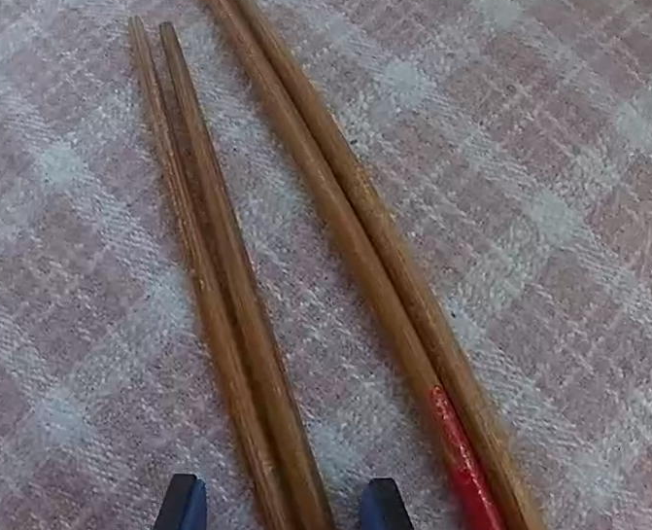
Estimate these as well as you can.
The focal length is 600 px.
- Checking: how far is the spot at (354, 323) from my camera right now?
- 13.2 centimetres
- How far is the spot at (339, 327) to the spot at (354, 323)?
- 0.3 centimetres
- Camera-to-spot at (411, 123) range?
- 14.4 centimetres
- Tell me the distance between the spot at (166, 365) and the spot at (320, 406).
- 3.6 centimetres
